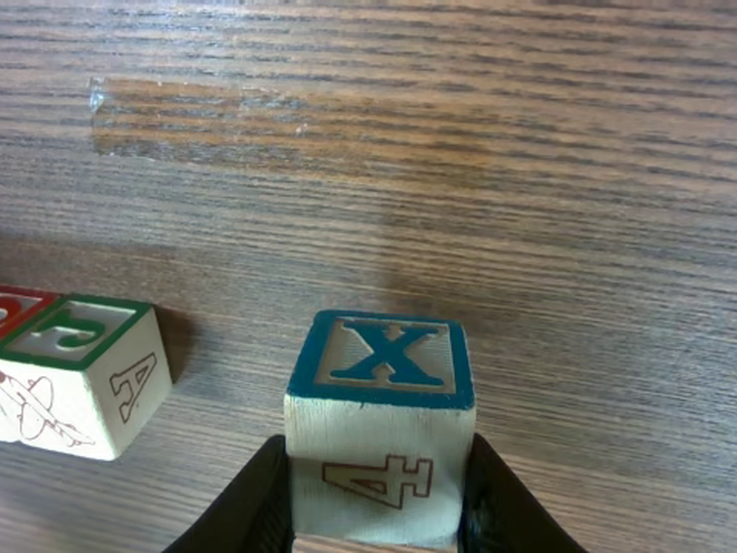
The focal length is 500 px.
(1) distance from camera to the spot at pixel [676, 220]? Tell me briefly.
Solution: Its depth is about 0.098 m.
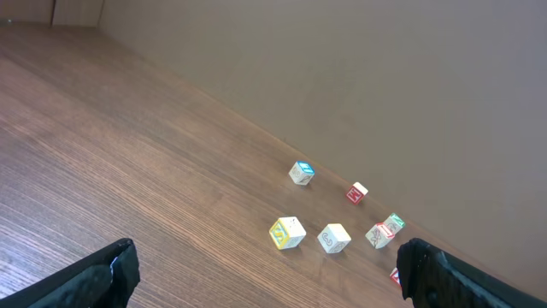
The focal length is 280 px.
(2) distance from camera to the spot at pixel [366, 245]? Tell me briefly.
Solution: Its depth is about 0.459 m.
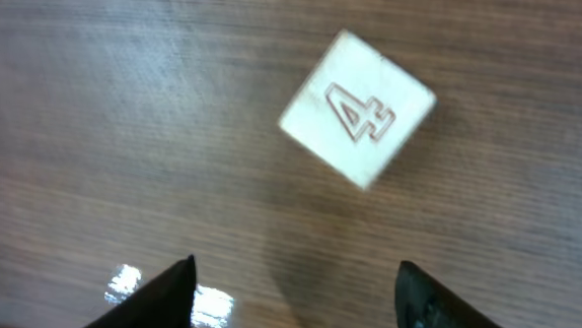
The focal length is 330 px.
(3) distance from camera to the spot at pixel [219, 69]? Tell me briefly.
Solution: Its depth is about 0.120 m.
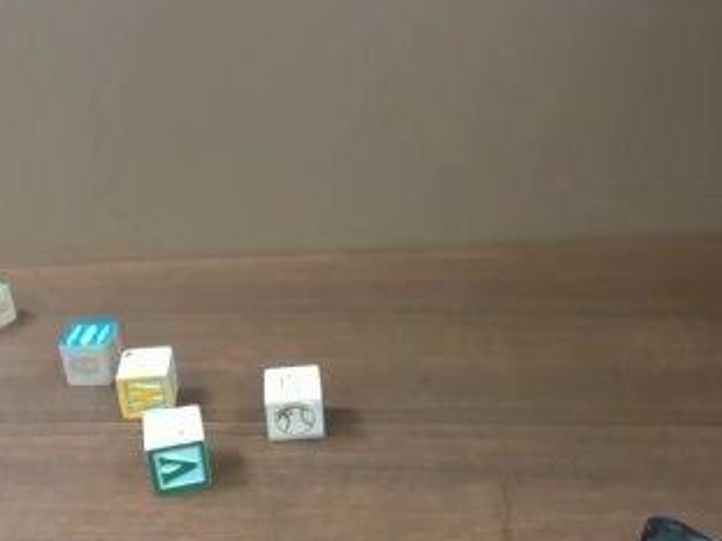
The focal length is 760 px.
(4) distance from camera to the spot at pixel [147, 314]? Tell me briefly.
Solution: Its depth is about 0.538 m.
